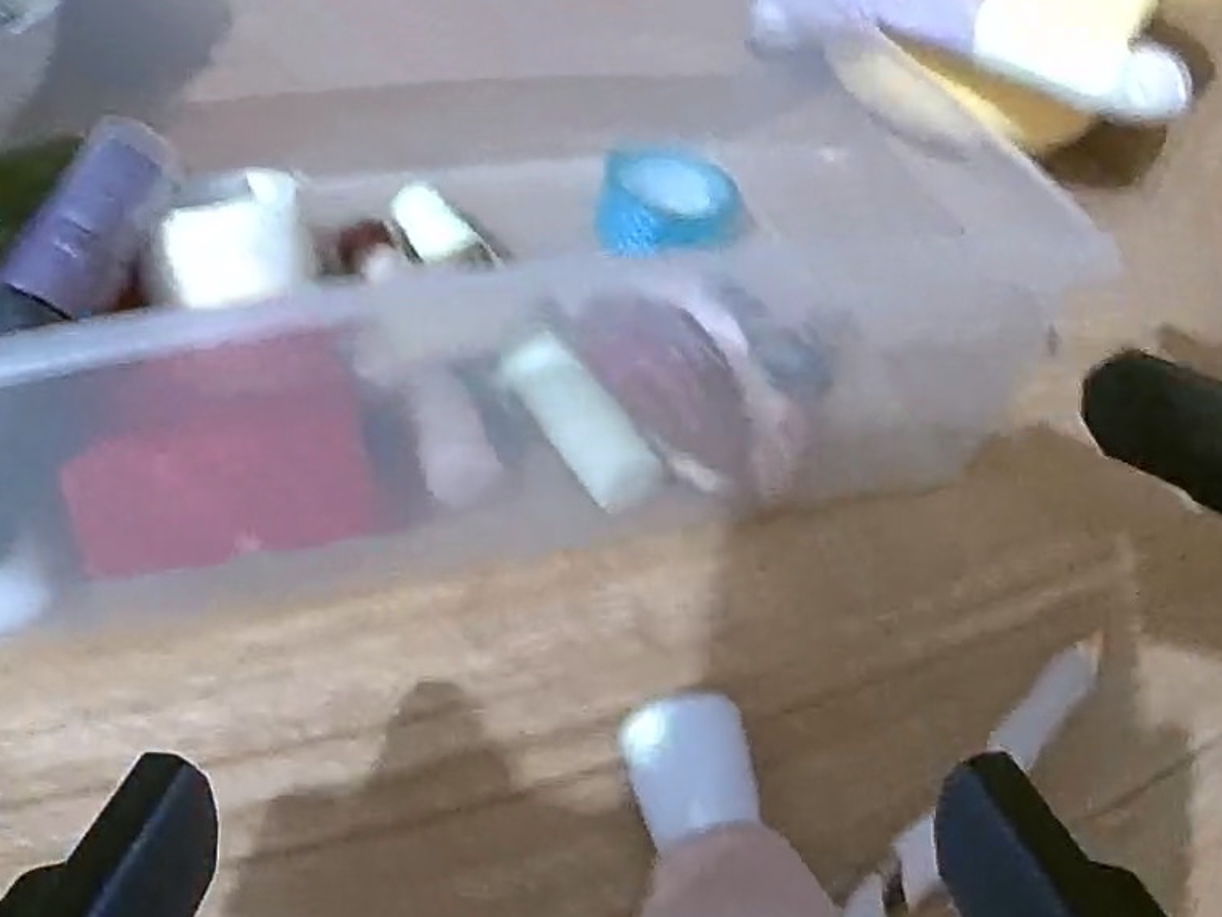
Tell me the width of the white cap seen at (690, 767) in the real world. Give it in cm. I'd say 2.0 cm.
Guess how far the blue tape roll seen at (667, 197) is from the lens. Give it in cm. It's about 26.6 cm away.
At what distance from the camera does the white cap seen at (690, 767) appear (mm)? About 150 mm from the camera.
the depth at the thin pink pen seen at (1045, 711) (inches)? Approximately 7.5 in.
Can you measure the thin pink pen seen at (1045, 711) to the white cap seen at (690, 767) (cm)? Roughly 9.3 cm.
